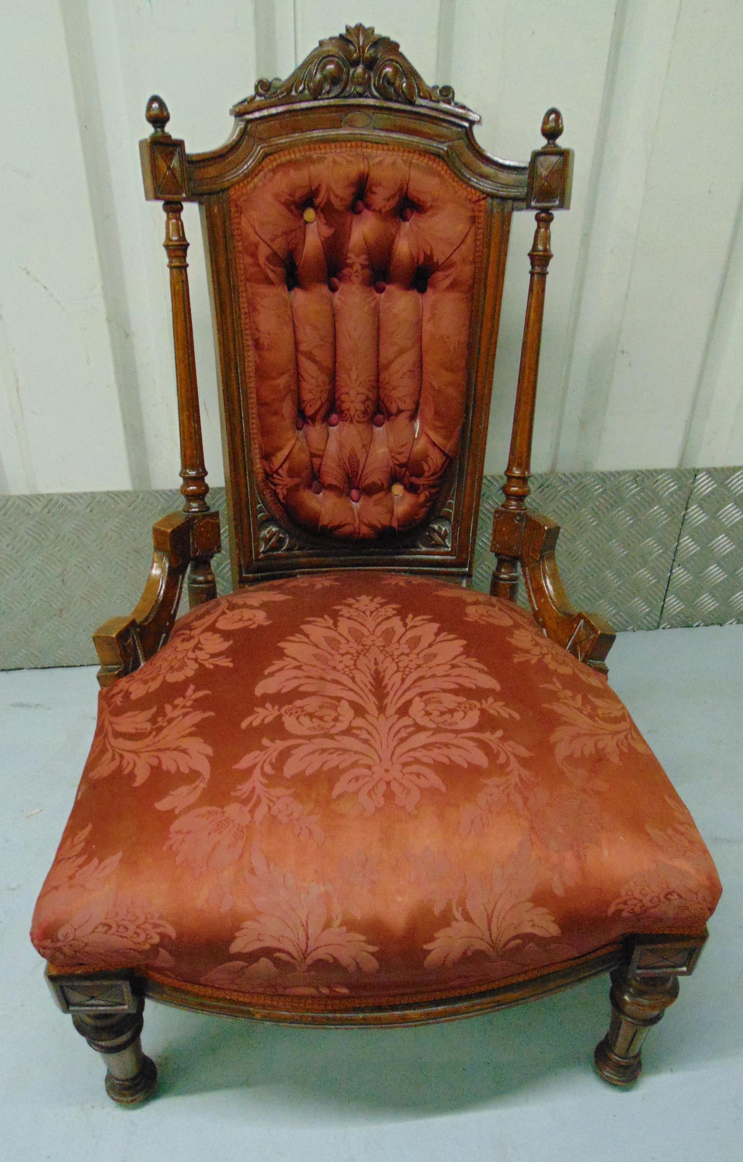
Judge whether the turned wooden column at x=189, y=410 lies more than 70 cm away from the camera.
yep
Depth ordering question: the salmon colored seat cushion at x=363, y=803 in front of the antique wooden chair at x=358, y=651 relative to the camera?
yep
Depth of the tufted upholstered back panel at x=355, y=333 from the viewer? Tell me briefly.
The camera sees the tufted upholstered back panel at x=355, y=333 at a depth of 95.1 cm.
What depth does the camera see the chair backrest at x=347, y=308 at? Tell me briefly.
The z-distance from the camera to the chair backrest at x=347, y=308 is 94.5 cm.
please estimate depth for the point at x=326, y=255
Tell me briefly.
The range from the camera to the point at x=326, y=255 is 92.9 cm.
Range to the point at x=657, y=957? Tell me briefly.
Relative to the camera, the point at x=657, y=957 sits at a depth of 74.1 cm.
